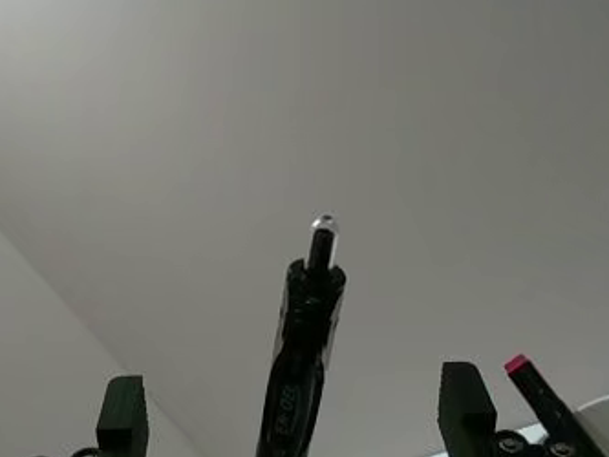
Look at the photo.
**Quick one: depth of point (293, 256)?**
About 67.1 centimeters

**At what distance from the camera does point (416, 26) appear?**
About 48.5 centimeters

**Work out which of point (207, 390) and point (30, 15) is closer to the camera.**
Point (30, 15)

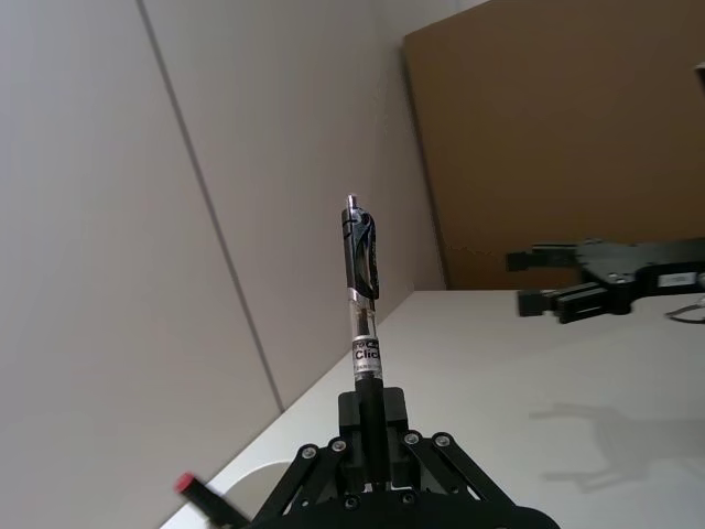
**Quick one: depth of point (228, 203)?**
About 55.9 centimeters

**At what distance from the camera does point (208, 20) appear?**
About 54.2 centimeters

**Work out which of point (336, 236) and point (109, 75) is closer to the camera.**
Point (109, 75)

